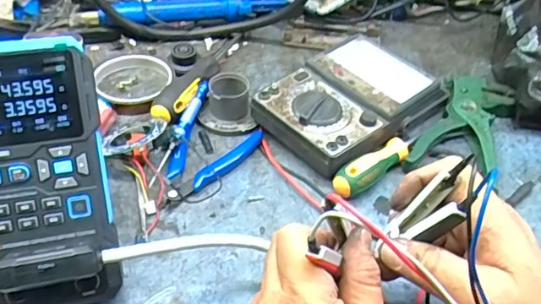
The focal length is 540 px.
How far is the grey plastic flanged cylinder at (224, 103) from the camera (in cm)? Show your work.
Edges: (227, 72), (227, 135)
Real span ~ 6.3 cm
Apparent span = 135 - 72 = 63 px
Distance = focal length * real span / apparent span = 540 * 6.3 / 63 = 54.0 cm
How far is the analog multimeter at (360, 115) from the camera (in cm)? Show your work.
Edges: (252, 112), (444, 92)
Real span ~ 19.4 cm
Apparent span = sqrt((444 - 252)**2 + (112 - 92)**2) = 193 px
Distance = focal length * real span / apparent span = 540 * 19.4 / 193 = 54.3 cm
